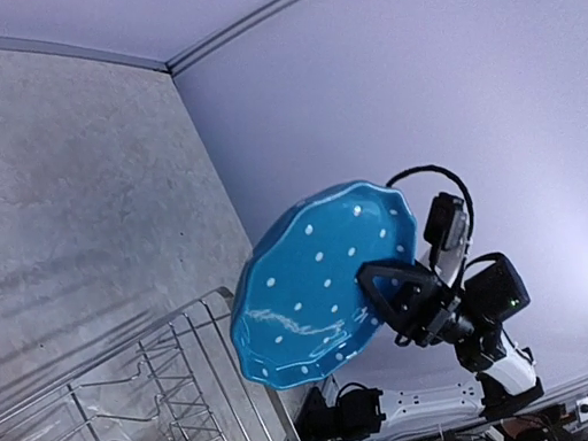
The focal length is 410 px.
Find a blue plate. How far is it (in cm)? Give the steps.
Location: (304, 318)
Edges: (267, 384), (369, 184)
Span in pixels = √((369 - 267)² + (384 - 184)²) = 225 px
Real span ≈ 18.0 cm
Distance = focal length · real span / span in pixels = 410 · 18.0 / 225 = 32.8 cm
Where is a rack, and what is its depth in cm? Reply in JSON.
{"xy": [136, 404], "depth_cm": 41.9}
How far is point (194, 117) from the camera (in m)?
0.84
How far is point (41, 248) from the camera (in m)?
0.38
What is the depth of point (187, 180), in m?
0.67
